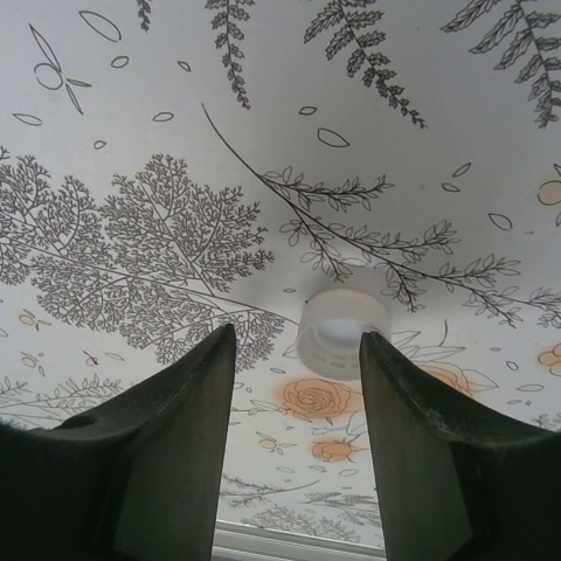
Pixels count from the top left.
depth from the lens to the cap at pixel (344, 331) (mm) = 151
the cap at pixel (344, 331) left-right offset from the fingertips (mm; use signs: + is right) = +15
